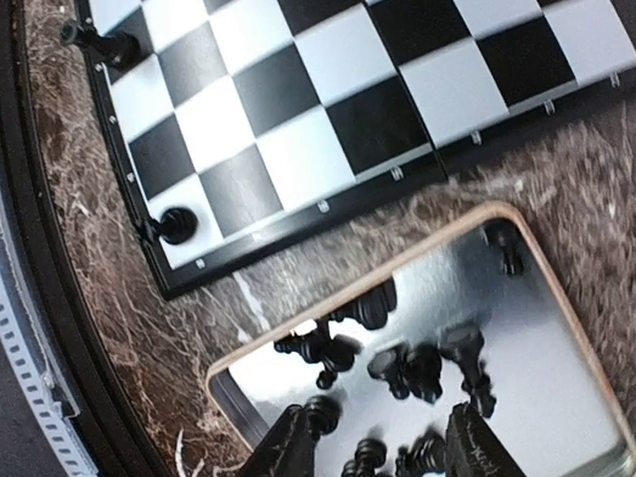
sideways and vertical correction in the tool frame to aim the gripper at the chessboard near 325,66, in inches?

The gripper should go 0.9 inches left and 2.8 inches up.

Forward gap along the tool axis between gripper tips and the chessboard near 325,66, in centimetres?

Around 10.5 centimetres to go.

